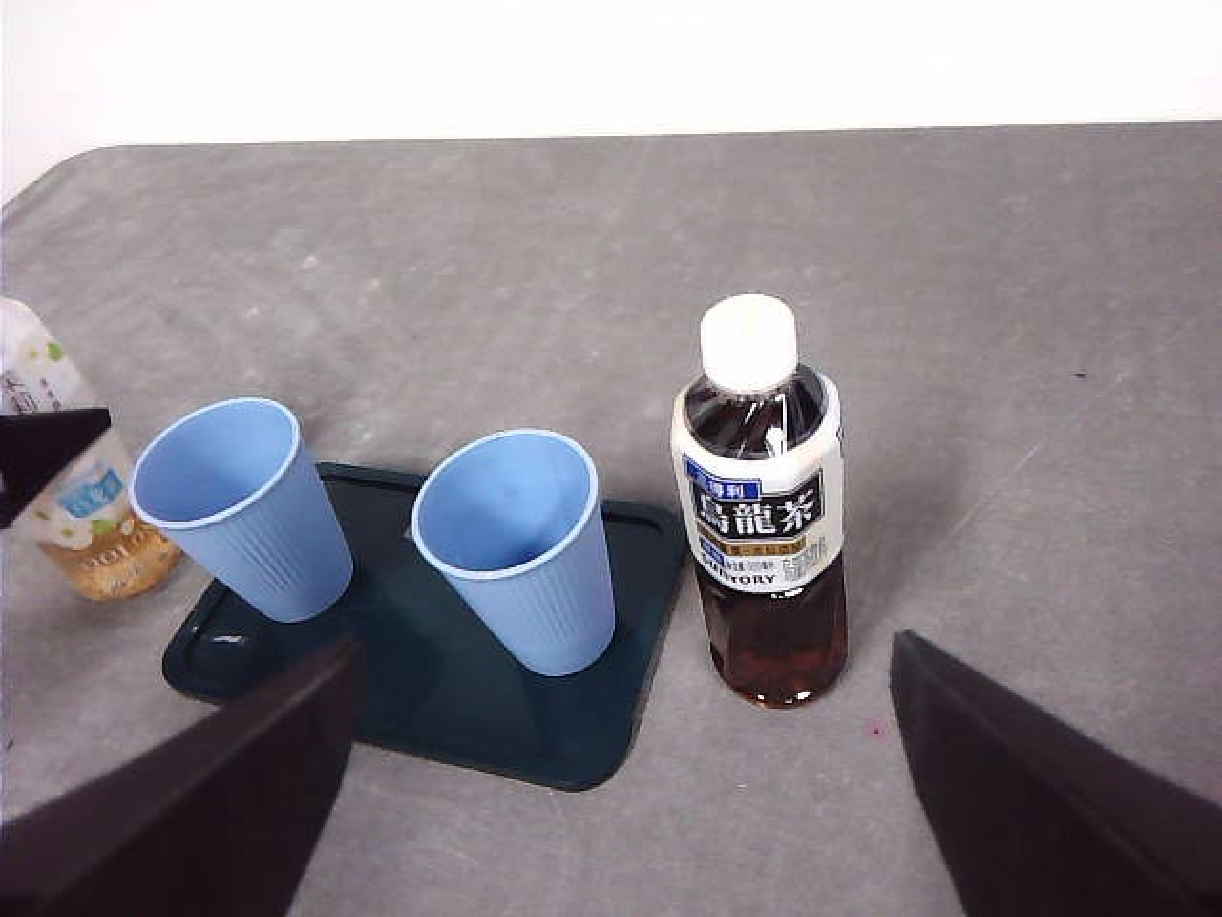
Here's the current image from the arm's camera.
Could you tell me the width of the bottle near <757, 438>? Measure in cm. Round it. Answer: 6
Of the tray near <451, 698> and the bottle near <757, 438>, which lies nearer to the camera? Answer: bottle
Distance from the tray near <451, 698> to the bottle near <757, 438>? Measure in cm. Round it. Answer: 23
